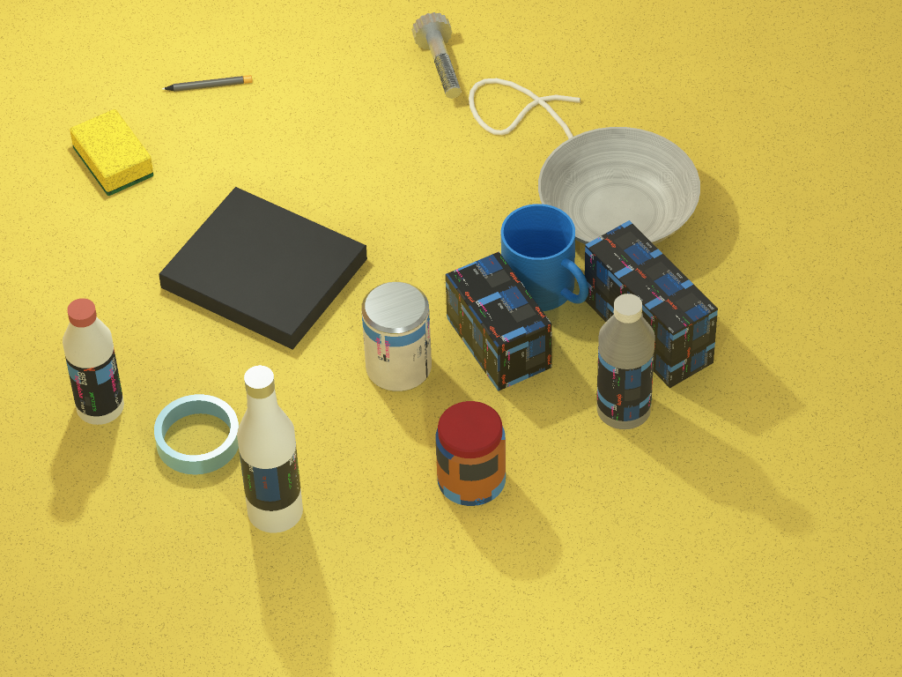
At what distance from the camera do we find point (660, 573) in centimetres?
294.2

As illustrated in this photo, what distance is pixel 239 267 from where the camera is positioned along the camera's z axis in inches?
125.68

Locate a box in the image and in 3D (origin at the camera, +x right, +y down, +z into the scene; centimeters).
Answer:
[263, 267], at (-21.5, -8.1, 319.1)

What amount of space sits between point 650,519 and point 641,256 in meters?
0.30

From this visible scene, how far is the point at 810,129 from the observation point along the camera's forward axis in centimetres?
334.5

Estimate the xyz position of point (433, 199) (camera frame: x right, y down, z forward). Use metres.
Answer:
(-0.020, -0.164, 3.287)

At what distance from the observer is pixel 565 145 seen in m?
3.27

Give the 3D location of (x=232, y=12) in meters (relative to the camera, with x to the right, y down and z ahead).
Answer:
(-0.274, -0.409, 3.495)

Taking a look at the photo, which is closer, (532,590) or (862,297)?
(532,590)

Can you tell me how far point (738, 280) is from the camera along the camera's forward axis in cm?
319.7

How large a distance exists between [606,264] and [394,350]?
257mm

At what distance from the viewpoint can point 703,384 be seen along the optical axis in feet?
10.18

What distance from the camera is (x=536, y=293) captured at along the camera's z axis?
10.335ft

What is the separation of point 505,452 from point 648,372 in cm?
18.0

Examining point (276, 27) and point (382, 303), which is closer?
point (382, 303)

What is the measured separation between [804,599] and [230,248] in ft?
2.58

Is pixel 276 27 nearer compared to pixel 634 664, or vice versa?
pixel 634 664

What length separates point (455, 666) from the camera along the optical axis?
2874mm
